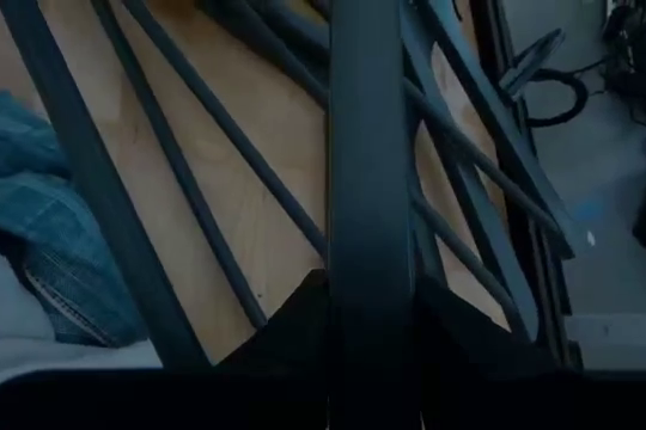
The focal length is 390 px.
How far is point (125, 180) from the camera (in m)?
0.23
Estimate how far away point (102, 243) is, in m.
0.17
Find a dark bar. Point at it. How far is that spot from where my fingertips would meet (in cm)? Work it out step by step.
Where the fingertips would meet: at (366, 283), depth: about 10.9 cm
Dark bar: at (375, 401), depth: about 7.9 cm
Ahead = object depth - fingertip depth = 7.9 - 10.9 = -3.0 cm
Right of the fingertips: about -0.1 cm
Down from the fingertips: about 1.9 cm
Total distance = sqrt(ahead^2 + right^2 + down^2) = sqrt((-3.0)^2 + (-0.1)^2 + 1.9^2) = 3.6 cm
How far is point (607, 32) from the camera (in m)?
1.99
